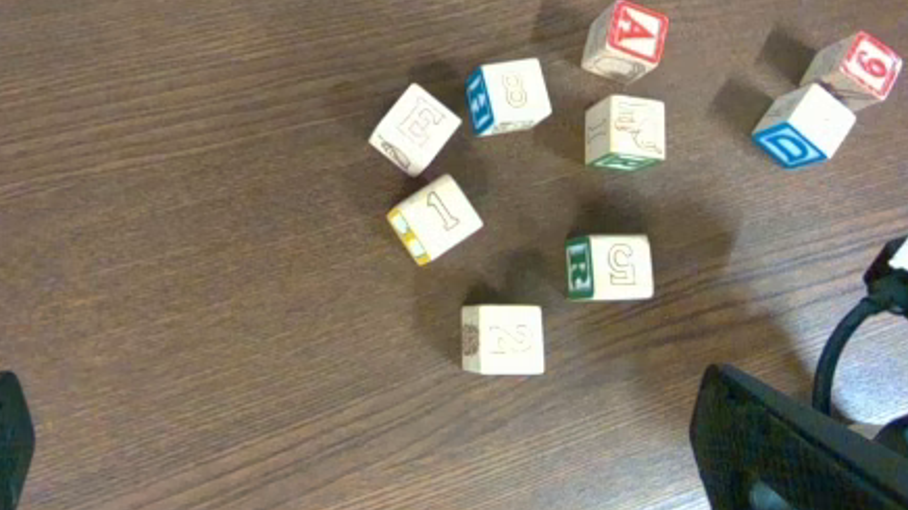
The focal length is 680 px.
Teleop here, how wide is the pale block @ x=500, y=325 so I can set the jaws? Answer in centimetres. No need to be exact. roughly 4 cm
